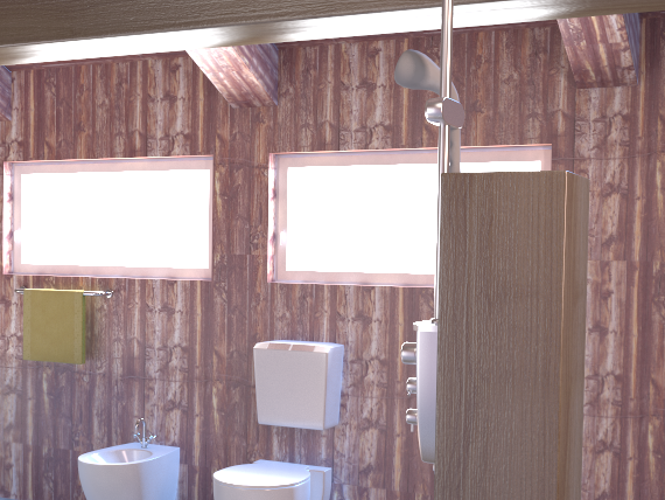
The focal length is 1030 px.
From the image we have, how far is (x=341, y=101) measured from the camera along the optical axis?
4.53 metres

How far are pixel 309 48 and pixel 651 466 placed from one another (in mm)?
2242

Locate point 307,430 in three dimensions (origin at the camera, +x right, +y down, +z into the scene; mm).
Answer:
(-112, 804, 4585)

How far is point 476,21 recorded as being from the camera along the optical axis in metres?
3.04

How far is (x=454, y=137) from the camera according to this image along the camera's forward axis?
2352mm

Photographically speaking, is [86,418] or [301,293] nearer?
[301,293]

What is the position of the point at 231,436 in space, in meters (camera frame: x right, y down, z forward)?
(-0.47, 0.86, 4.74)

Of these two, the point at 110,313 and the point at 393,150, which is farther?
the point at 110,313

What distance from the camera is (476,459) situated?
2134mm

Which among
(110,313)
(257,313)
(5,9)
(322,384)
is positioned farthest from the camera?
(110,313)

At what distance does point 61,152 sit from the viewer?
5141 millimetres

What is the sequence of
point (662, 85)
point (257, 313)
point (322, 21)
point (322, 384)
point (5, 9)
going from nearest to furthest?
point (322, 21) < point (5, 9) < point (662, 85) < point (322, 384) < point (257, 313)

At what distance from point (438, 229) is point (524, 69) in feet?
6.90

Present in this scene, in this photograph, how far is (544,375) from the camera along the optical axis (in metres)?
2.08

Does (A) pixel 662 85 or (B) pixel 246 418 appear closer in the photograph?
(A) pixel 662 85

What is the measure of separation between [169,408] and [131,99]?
1.49 m

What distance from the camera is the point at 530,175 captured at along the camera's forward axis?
2.10 meters

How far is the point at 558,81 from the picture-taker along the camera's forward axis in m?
4.16

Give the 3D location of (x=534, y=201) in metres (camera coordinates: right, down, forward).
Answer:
(0.40, -0.10, 2.09)

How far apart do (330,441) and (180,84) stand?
5.88ft

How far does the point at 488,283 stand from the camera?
2.13 meters

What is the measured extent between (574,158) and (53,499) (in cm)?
305

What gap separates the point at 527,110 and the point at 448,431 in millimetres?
2311
